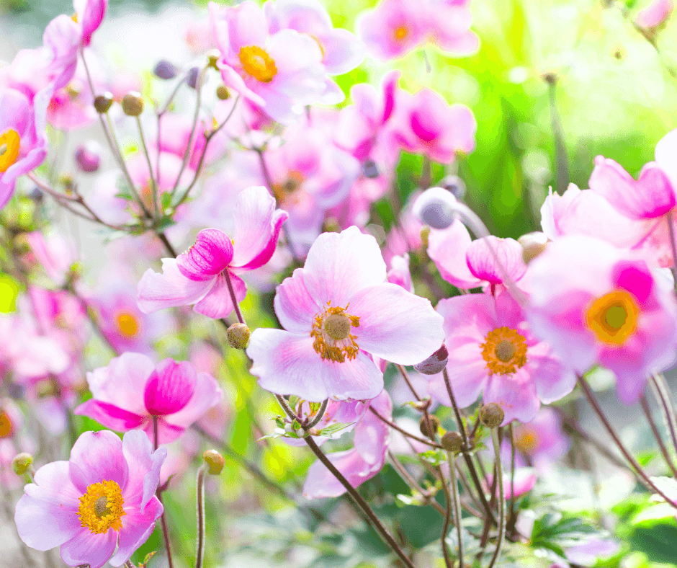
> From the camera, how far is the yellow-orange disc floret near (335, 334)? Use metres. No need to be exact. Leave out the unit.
0.28
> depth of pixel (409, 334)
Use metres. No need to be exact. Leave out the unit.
0.27
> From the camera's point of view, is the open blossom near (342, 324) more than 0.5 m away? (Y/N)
N.
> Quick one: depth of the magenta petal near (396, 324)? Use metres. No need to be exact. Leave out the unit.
0.28
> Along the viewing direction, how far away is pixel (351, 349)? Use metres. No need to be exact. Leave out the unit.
0.28
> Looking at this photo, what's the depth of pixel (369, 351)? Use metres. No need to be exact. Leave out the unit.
0.28
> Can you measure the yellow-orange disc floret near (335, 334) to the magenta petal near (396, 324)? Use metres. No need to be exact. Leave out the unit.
0.02
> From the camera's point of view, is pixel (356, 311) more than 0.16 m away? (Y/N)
Y.
